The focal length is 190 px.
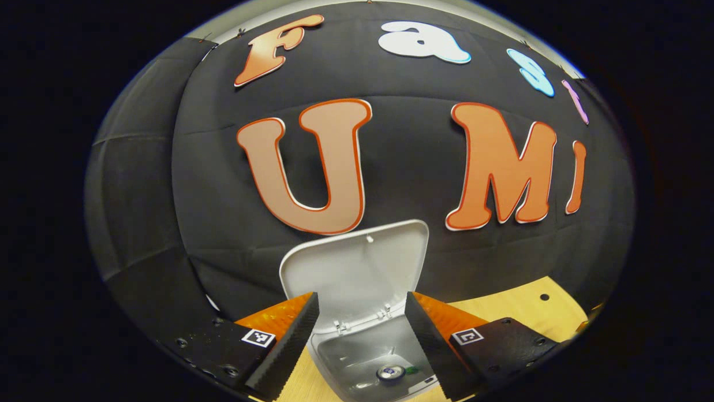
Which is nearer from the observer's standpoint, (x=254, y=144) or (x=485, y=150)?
(x=485, y=150)

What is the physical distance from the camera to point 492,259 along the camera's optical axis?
0.418 metres

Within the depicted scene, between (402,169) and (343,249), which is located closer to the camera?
(343,249)

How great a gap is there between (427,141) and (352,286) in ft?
1.068

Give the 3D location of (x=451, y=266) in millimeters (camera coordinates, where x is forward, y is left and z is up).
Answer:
(436, -263, -205)

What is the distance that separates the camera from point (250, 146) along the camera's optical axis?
38.3 centimetres

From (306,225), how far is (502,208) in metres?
0.491

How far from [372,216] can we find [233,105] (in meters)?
0.510

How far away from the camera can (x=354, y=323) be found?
0.879 ft

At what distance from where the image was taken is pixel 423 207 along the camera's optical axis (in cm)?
38.2

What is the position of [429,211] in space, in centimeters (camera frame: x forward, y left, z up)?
(38.4, -16.0, -2.4)

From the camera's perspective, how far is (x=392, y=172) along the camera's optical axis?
1.196ft

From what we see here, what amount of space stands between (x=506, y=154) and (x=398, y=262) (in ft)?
1.218

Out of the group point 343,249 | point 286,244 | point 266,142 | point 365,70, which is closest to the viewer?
point 343,249

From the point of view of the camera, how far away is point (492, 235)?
38.9cm

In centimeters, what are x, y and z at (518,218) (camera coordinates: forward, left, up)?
(36.0, -43.8, -4.9)

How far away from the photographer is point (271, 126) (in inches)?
14.19

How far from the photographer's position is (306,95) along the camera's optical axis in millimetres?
339

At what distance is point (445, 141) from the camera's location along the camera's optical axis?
332 mm

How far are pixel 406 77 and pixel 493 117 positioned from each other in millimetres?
219

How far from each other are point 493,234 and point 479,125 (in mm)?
316

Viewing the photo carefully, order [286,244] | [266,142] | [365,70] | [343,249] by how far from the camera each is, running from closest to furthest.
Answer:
[343,249], [365,70], [266,142], [286,244]
